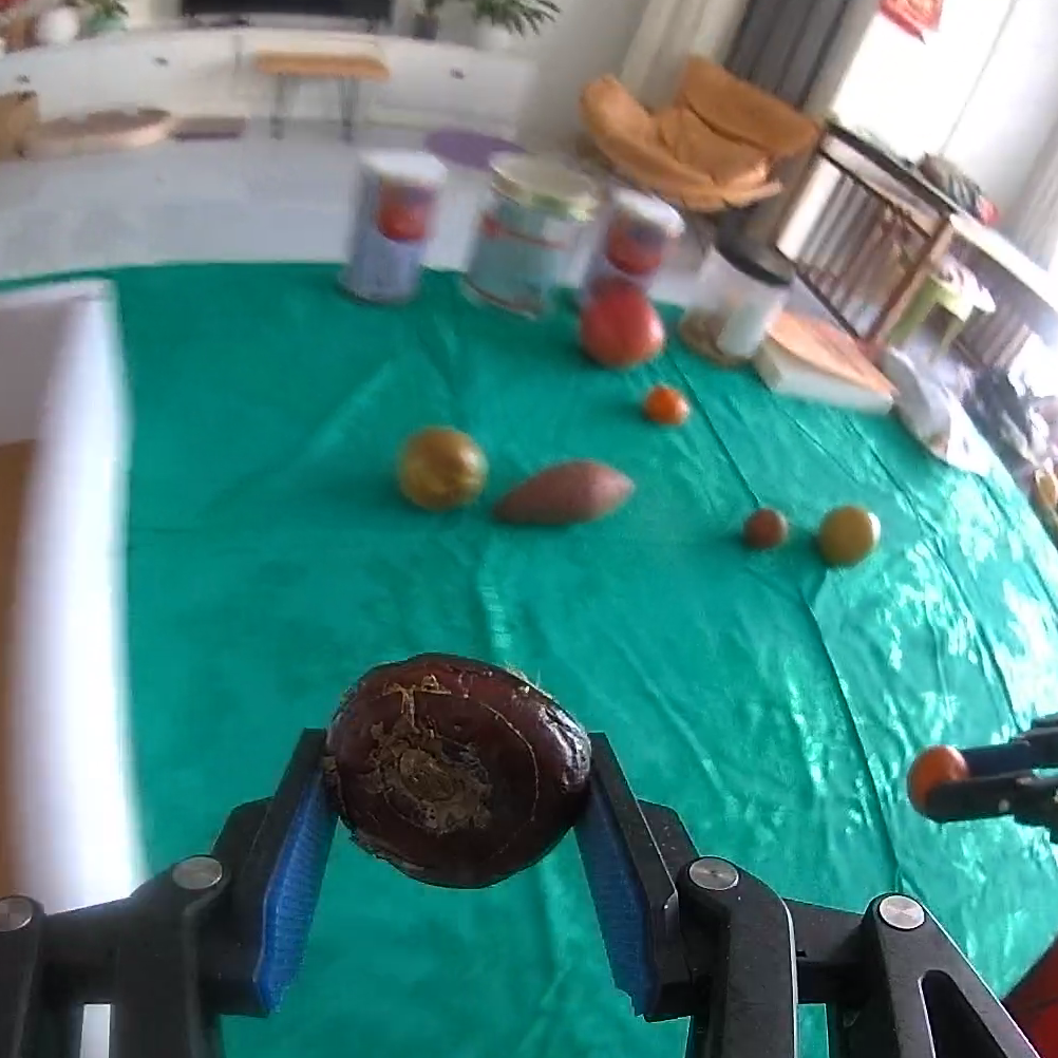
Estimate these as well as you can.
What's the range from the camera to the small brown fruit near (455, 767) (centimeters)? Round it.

Around 10 cm.

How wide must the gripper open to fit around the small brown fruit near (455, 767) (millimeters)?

Around 43 mm.

